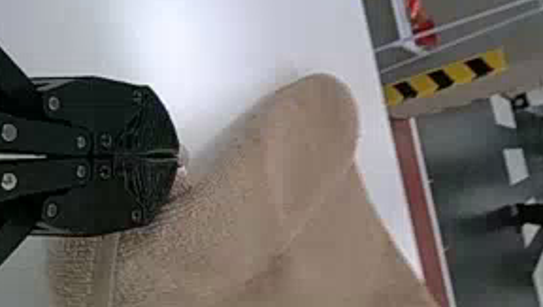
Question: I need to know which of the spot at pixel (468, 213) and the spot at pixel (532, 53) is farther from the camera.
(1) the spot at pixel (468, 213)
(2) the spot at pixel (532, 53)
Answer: 1

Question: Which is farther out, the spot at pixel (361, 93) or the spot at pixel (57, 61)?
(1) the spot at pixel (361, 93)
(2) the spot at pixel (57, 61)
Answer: 1

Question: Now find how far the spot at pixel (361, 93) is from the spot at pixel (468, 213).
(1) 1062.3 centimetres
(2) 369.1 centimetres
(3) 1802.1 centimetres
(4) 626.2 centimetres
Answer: 2

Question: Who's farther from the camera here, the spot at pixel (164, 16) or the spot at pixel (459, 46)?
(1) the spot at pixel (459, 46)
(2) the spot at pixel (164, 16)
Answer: 1

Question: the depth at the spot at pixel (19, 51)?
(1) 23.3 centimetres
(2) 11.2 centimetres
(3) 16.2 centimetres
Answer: 1

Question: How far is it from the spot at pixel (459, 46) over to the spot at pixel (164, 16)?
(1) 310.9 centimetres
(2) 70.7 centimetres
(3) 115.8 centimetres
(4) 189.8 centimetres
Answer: 4

